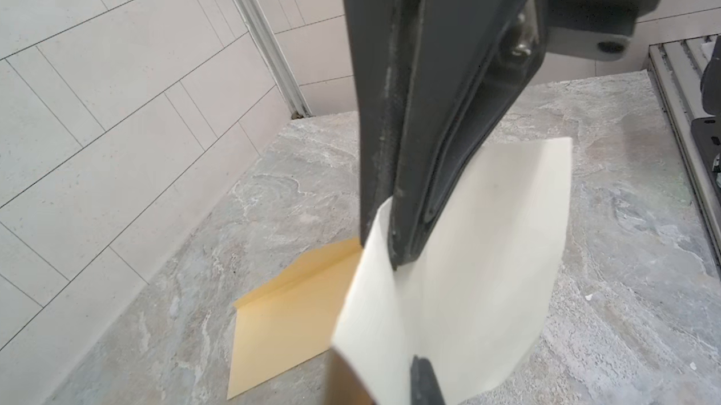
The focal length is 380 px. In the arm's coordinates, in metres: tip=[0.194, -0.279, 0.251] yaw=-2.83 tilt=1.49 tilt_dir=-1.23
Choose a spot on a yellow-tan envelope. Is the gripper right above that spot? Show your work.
Yellow-tan envelope: pixel (288, 322)
Spot straight below the gripper: (398, 373)
Gap right in the picture ≈ -0.216 m
Gap up in the picture ≈ 0.227 m
Picture right, in the arm's axes = (cos(yaw), sin(yaw)) = (cos(-2.83), sin(-2.83)) = (-0.952, -0.307)
Picture up, in the arm's axes = (-sin(yaw), cos(yaw)) = (0.307, -0.952)
Move = gap right * picture right + gap up * picture up = -0.216 * (-0.952, -0.307) + 0.227 * (0.307, -0.952) = (0.275, -0.150) m
Target = tip + move = (0.194, -0.279) + (0.275, -0.150) = (0.469, -0.429) m
Distance to move = sqrt(0.275^2 + (-0.150)^2) = 0.313 m
Lined up (within 0.02 m)? 0.313 >= 0.02, so no
